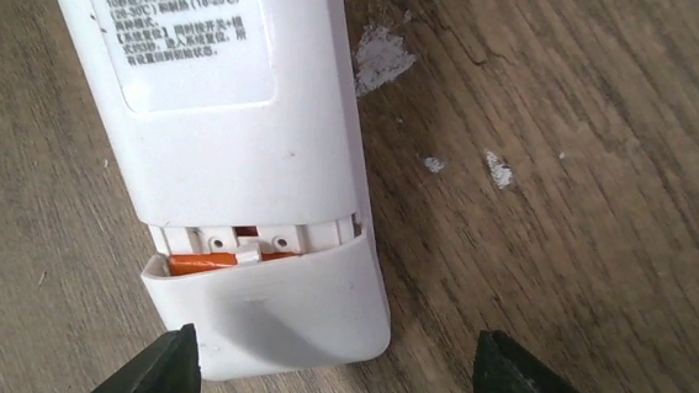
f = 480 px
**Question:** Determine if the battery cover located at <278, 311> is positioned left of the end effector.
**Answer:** Yes.

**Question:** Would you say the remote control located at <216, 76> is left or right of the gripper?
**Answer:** I'd say left.

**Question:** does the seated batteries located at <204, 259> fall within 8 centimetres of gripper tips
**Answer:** Yes.

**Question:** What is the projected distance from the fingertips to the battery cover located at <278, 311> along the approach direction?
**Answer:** The battery cover located at <278, 311> is 1.5 centimetres ahead.

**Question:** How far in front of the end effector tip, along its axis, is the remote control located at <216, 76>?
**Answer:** 1.7 centimetres along the approach axis.

